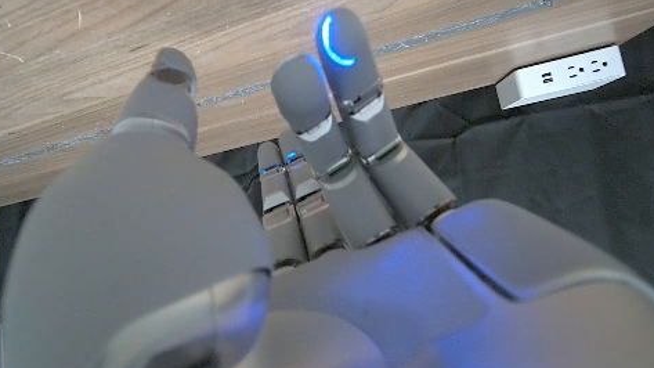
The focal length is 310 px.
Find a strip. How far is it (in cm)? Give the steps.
Position in the image: (559, 69)
Edges: (556, 60), (564, 95)
Apparent span = sqrt((564 - 556)^2 + (95 - 60)^2) = 36 px
Actual span ≈ 5.1 cm
Depth = focal length * actual span / apparent span = 310 * 5.1 / 36 = 43.9 cm
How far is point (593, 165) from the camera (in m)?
0.535
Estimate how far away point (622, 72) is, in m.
0.449
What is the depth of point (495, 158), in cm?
56.6
